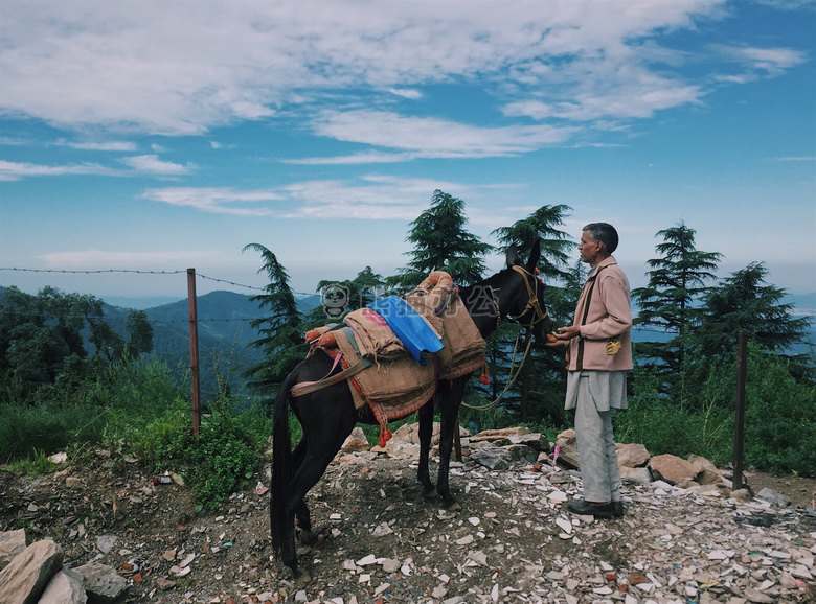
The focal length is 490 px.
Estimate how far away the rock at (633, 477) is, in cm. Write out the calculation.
Edges: (619, 475), (651, 477)
Real size ~ 33.1 cm
Size in the image = sqrt((651 - 619)**2 + (477 - 475)**2) = 32 px
Depth = focal length * real size / size in the image = 490 * 33.1 / 32 = 506.8 cm
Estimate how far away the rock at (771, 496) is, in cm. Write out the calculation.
Edges: (758, 491), (789, 505)
Real size ~ 33.0 cm
Size in the image = sqrt((789 - 758)**2 + (505 - 491)**2) = 34 px
Depth = focal length * real size / size in the image = 490 * 33.0 / 34 = 475.6 cm
